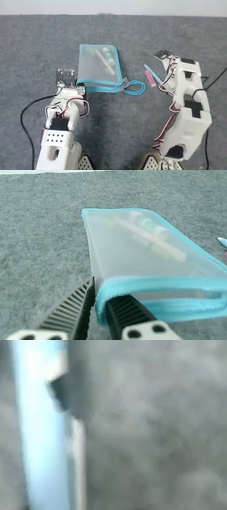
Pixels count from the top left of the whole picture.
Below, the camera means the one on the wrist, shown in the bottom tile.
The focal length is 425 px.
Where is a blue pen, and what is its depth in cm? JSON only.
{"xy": [38, 373], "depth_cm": 9.6}
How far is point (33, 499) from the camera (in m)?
0.113
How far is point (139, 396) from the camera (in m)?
0.103
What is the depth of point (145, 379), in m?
0.101
